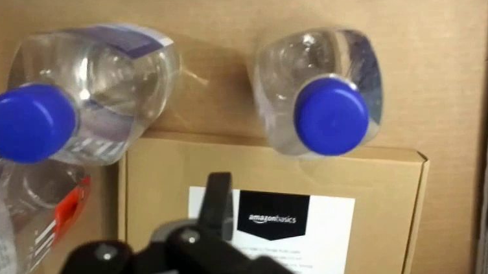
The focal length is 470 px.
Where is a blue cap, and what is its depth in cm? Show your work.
Position in the image: (29, 115)
Endpoints: (12, 89), (49, 156)
Span in pixels = sqrt((49 - 12)^2 + (156 - 89)^2) = 77 px
True span: about 2.9 cm
Distance from the camera = focal length * true span / span in pixels = 470 * 2.9 / 77 = 17.7 cm
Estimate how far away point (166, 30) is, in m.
0.355
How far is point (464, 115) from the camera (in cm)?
37.9
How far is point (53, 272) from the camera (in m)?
0.413
